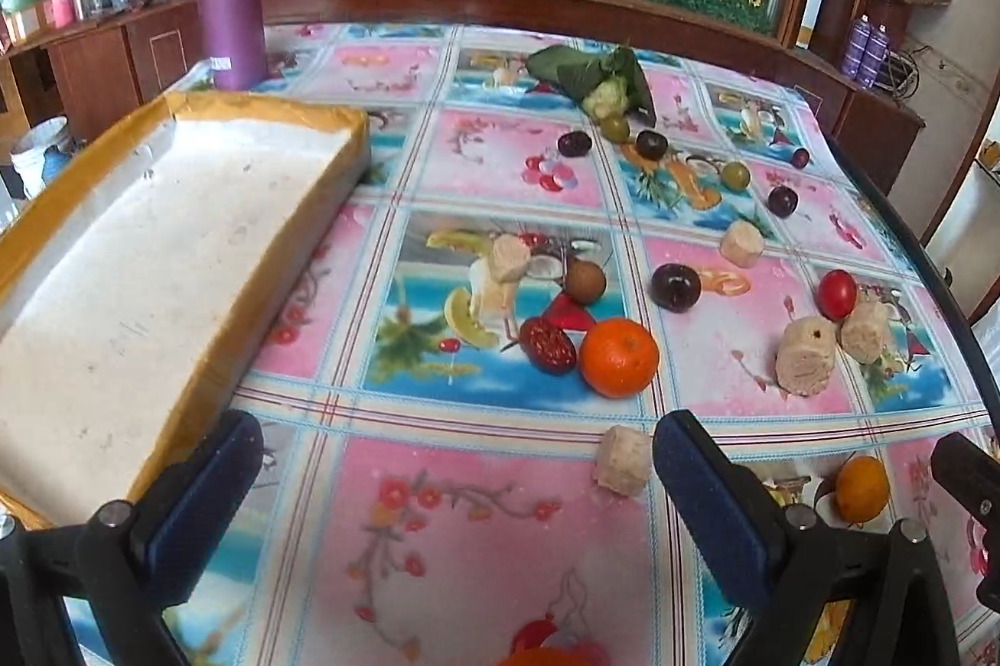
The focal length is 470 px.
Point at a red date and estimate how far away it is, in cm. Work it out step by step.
Location: (545, 344)
Edge pixels: (527, 318), (567, 373)
Span in the image = √((567 - 527)² + (373 - 318)²) = 68 px
True span ≈ 3.0 cm
Depth = focal length · true span / span in the image = 470 · 3.0 / 68 = 20.7 cm
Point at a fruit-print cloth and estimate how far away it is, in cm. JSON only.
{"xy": [479, 516], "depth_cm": 15.9}
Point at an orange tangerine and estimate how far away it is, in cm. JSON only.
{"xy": [618, 357], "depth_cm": 18.5}
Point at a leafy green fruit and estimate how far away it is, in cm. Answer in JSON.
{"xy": [611, 86], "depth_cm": 37.9}
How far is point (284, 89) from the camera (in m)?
0.426
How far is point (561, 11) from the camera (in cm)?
108.8
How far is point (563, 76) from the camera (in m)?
0.427
